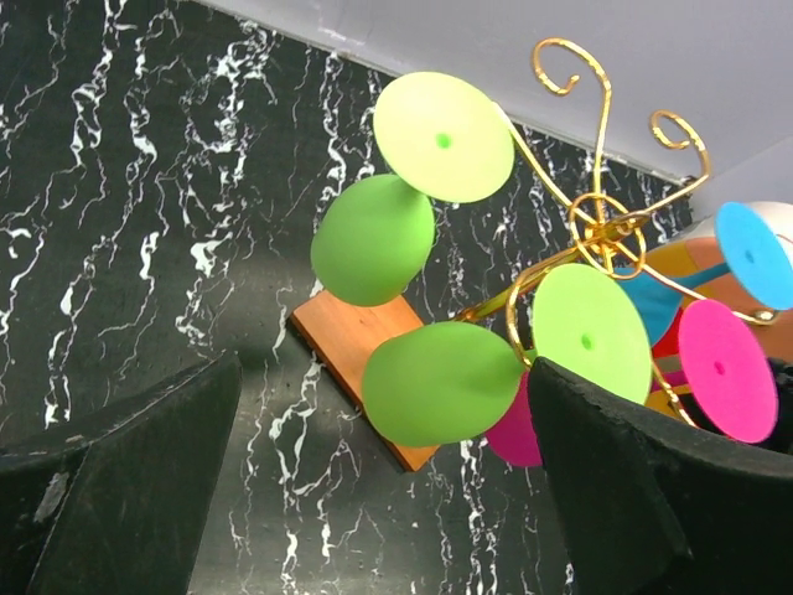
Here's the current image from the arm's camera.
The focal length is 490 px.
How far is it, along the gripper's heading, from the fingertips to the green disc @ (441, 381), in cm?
Estimated 6.1 cm.
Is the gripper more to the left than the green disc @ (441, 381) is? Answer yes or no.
yes
